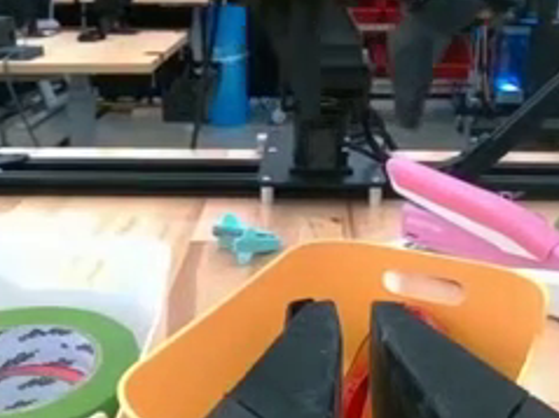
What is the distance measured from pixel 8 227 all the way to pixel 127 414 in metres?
0.451

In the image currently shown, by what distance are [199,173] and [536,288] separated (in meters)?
0.470

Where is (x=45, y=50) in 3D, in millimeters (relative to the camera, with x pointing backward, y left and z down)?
(-2154, 662, -451)

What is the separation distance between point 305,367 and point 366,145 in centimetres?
72.7

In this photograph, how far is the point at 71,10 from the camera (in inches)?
109.53

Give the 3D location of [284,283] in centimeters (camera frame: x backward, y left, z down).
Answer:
(-41.9, -0.3, 4.1)

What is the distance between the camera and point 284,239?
26.02 inches

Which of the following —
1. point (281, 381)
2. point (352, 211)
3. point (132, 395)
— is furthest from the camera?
point (352, 211)

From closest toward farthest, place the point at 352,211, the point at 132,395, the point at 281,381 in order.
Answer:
the point at 281,381 → the point at 132,395 → the point at 352,211

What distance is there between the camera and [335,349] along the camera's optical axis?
3.46 inches

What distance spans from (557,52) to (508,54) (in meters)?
0.221

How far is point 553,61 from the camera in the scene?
3518 millimetres

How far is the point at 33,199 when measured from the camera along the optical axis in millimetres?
761

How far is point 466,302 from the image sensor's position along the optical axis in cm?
41.5

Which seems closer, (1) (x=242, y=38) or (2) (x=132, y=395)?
(2) (x=132, y=395)

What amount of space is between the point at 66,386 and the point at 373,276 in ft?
0.596

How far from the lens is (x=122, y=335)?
39.9cm

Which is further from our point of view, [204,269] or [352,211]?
[352,211]

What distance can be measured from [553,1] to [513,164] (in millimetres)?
3019

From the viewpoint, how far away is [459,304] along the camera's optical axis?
16.44 inches

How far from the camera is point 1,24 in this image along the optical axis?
7.044 ft

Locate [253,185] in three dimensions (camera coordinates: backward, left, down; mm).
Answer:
(-777, 26, -24)
